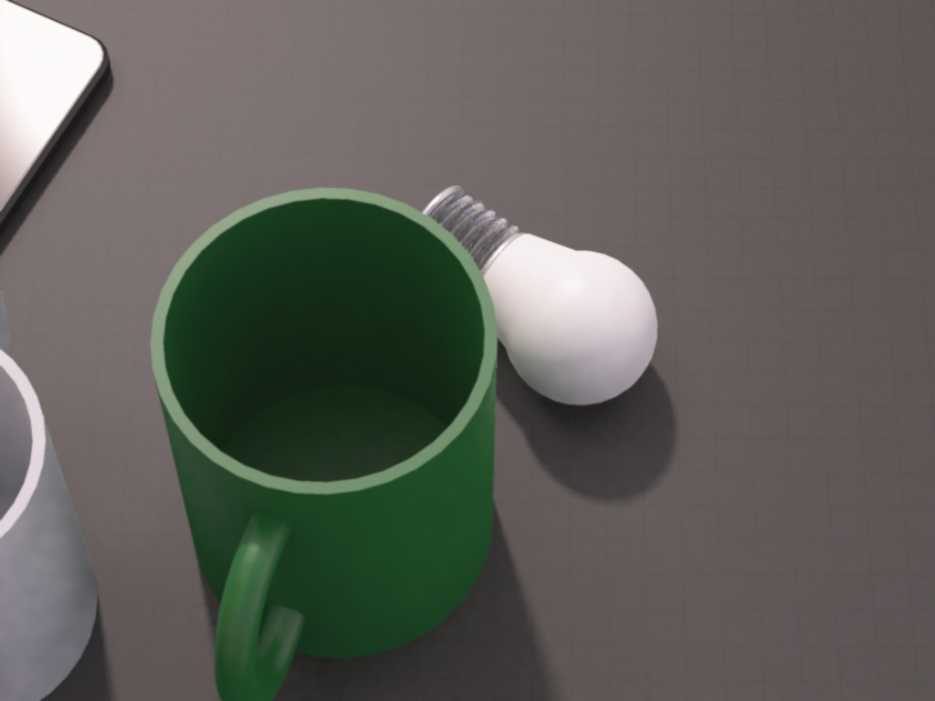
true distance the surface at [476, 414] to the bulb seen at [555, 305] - 9 cm
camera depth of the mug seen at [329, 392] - 72 cm
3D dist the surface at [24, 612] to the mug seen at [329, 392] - 12 cm
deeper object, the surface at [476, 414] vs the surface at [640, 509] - the surface at [640, 509]
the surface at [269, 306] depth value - 67 cm
